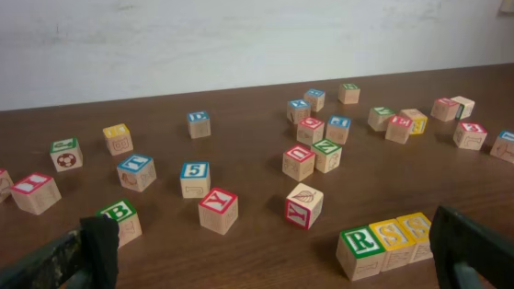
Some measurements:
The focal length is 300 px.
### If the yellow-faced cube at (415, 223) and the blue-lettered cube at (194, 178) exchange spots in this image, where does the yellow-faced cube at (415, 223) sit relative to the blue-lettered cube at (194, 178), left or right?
Left.

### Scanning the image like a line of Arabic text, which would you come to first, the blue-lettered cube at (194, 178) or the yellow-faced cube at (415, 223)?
The yellow-faced cube.

